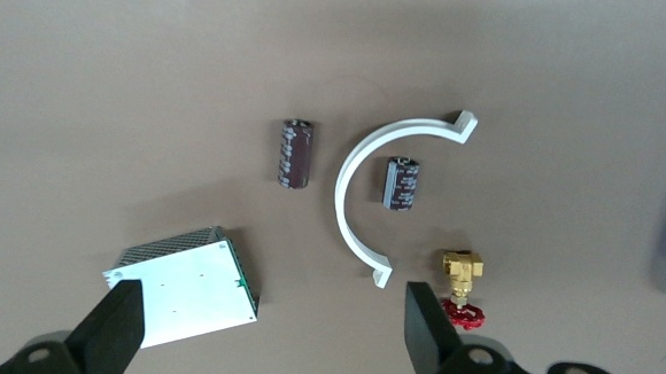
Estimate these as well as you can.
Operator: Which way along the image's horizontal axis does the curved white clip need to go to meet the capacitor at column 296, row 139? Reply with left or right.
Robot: left
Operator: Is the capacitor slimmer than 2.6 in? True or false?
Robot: true
